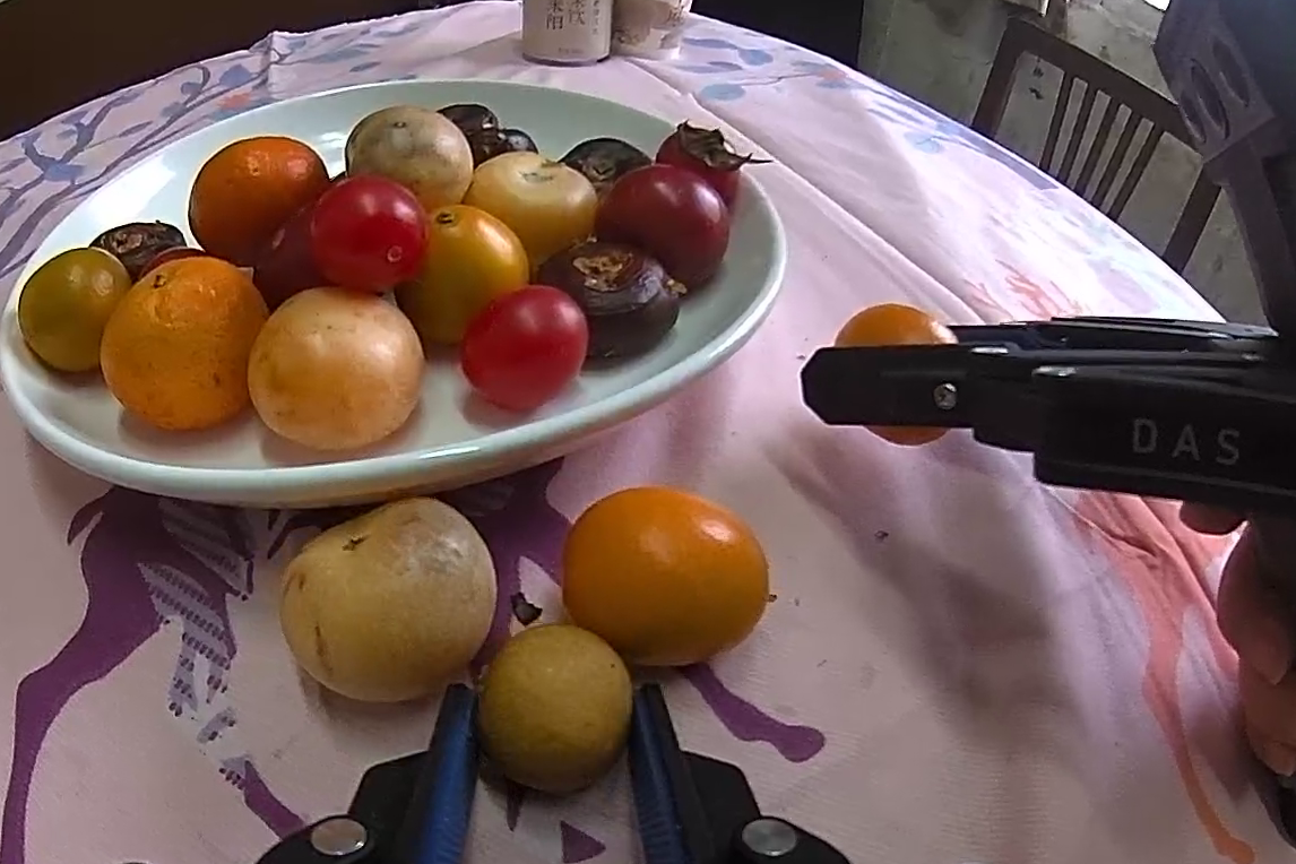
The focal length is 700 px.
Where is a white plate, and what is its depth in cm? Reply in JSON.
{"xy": [111, 423], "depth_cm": 16.5}
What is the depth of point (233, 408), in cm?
16.1
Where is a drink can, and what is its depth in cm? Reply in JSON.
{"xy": [567, 2], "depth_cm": 37.7}
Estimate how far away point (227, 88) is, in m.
0.387
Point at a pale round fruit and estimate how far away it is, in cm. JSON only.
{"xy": [387, 597], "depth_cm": 11.4}
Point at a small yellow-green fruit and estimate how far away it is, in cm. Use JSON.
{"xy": [554, 723], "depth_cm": 11.0}
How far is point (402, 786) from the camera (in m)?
0.093
